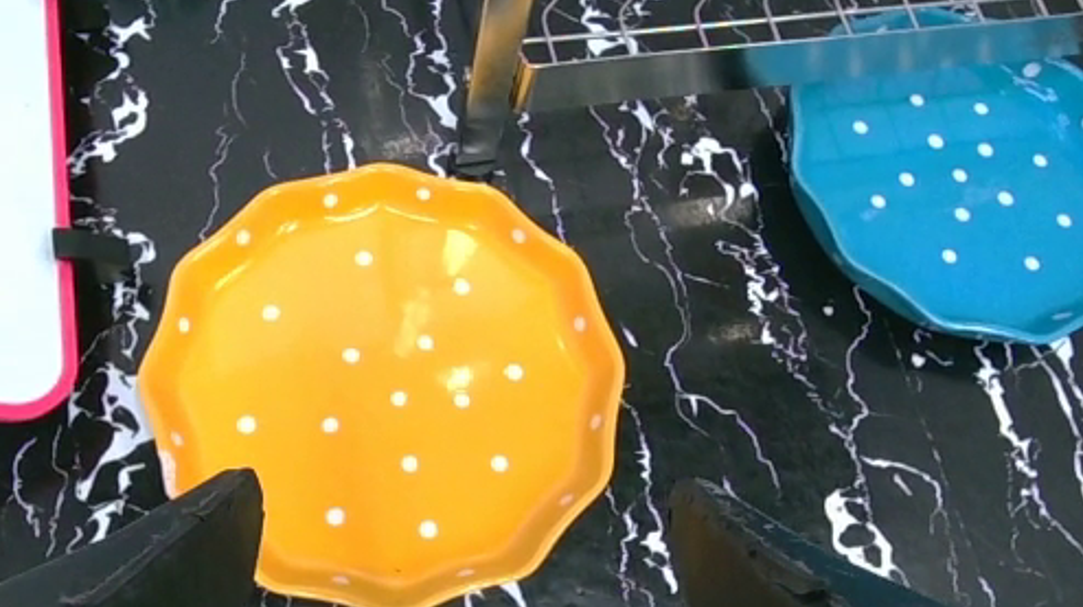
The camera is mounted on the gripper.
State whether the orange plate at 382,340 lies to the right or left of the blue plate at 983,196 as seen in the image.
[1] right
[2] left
2
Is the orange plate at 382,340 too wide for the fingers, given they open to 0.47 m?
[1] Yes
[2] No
2
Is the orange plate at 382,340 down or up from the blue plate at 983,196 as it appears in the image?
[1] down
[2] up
1
